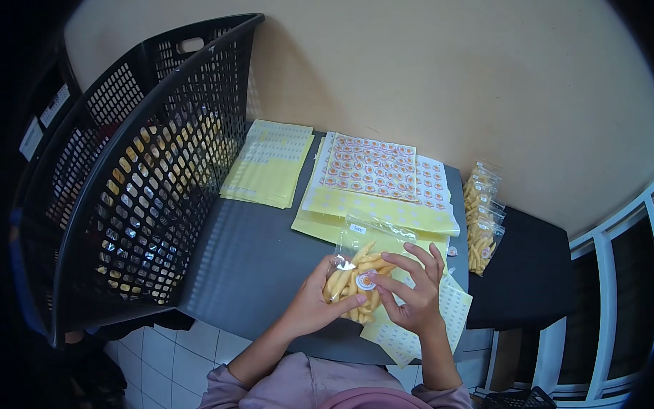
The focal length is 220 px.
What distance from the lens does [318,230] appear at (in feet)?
1.369

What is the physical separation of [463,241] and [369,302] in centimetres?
32.3

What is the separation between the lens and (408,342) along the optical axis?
330mm

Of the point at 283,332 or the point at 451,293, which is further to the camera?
the point at 451,293

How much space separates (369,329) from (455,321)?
7.44 inches

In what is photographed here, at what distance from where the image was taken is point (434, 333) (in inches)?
9.23

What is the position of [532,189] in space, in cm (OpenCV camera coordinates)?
(64.9, -5.7, 46.6)

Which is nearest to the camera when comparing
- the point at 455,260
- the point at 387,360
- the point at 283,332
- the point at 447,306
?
the point at 283,332

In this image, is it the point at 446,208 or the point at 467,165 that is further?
the point at 467,165

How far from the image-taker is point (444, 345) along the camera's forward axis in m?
0.246

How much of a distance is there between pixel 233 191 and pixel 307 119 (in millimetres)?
250

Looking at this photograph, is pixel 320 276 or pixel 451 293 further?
pixel 451 293

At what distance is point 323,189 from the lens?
461mm

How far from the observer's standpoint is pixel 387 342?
33.1 centimetres

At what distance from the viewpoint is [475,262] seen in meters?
0.443

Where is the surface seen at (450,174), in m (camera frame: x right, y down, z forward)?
(0.330, -0.084, 0.522)

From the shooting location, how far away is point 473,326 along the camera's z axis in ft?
2.873

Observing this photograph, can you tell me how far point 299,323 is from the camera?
9.25 inches

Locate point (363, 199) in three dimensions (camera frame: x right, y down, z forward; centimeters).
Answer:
(7.5, -1.0, 44.7)

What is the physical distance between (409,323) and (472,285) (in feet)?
2.326

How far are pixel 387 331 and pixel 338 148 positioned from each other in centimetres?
41.7

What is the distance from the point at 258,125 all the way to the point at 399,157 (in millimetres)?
378

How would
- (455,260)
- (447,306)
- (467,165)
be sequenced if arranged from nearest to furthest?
(447,306) → (455,260) → (467,165)
